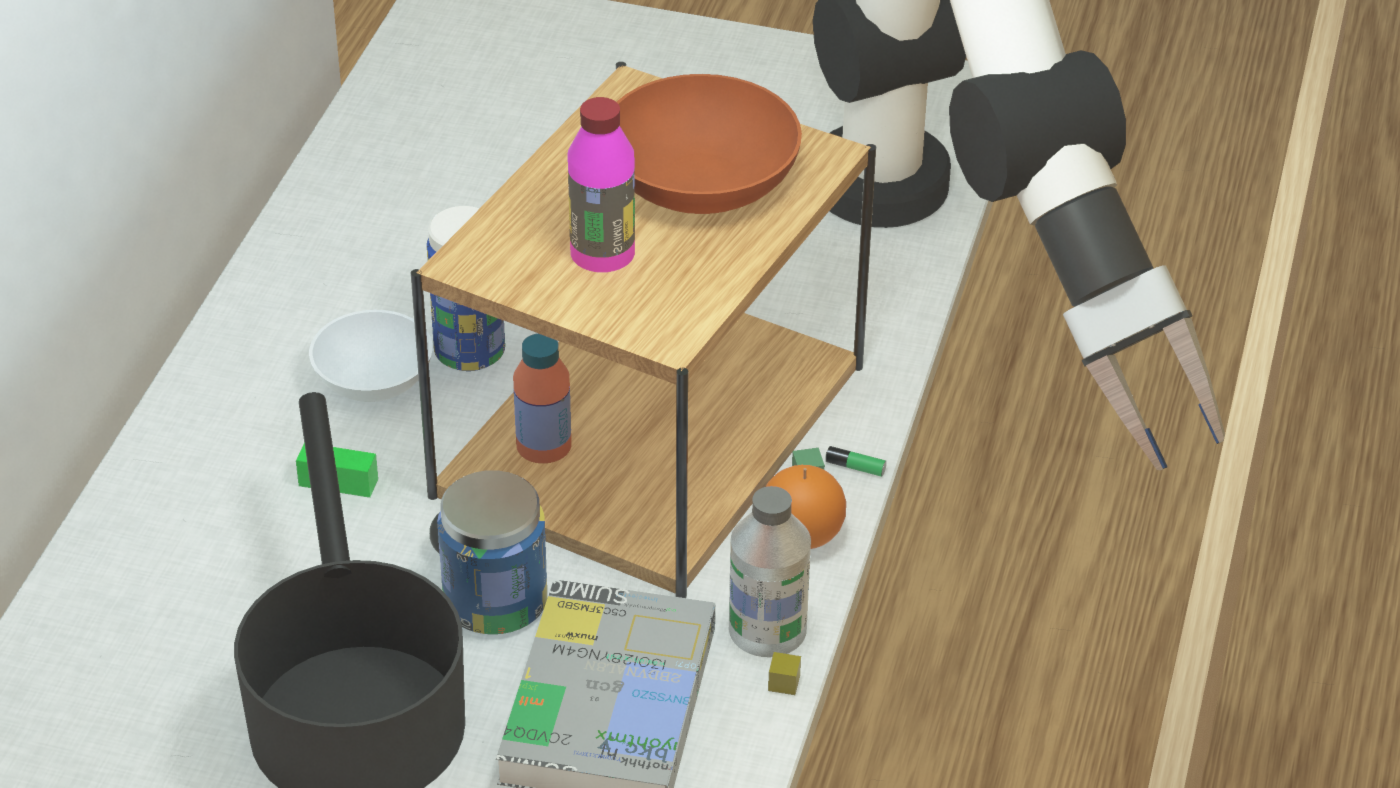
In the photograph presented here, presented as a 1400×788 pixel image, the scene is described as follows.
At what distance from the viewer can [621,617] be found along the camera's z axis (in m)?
2.263

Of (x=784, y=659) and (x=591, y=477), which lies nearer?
(x=784, y=659)

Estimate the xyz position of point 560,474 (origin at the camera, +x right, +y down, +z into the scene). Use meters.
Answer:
(-0.116, 0.067, 2.403)

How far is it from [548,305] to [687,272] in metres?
0.114

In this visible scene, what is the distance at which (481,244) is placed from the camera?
7.450 feet

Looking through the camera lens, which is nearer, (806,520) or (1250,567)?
(806,520)

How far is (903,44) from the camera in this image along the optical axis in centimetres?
255.8

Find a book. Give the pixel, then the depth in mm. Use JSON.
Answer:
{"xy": [607, 690], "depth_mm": 2205}

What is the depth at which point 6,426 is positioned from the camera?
8.141ft

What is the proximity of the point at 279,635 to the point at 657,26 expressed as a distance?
931 millimetres

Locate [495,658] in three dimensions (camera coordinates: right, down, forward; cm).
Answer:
(-16.1, 20.8, 226.9)

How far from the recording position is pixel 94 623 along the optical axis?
7.526 ft

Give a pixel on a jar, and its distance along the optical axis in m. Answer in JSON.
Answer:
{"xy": [493, 551], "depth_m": 2.224}

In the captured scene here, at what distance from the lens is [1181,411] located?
3.752 metres

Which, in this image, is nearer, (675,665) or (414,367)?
(675,665)

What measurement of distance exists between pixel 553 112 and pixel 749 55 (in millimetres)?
215

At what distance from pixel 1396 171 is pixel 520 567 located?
7.403 ft

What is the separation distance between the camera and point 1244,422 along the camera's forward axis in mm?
1902

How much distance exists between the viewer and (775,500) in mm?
2200
